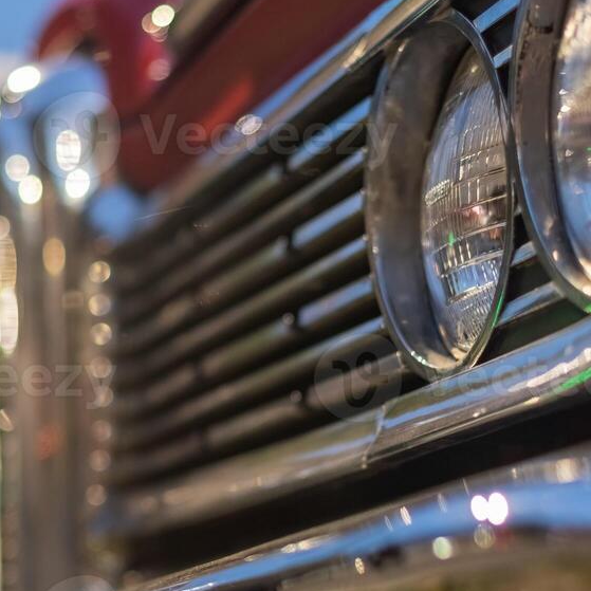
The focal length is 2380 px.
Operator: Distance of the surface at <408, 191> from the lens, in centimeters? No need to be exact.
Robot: 109
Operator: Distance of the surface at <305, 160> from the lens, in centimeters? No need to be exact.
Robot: 119
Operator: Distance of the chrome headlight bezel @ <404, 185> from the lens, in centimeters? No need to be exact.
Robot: 109
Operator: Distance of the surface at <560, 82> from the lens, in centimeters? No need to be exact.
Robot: 95
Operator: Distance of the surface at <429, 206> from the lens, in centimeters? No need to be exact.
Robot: 107
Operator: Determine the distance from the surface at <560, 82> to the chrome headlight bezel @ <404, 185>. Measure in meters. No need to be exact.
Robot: 0.15
